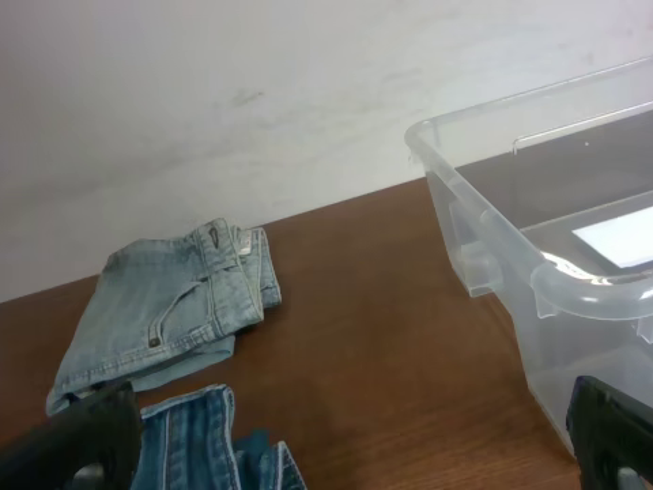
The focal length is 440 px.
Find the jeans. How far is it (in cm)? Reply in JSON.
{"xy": [188, 287], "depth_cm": 47.1}
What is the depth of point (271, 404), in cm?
33.7
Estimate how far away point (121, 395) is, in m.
0.09
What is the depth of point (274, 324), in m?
0.42
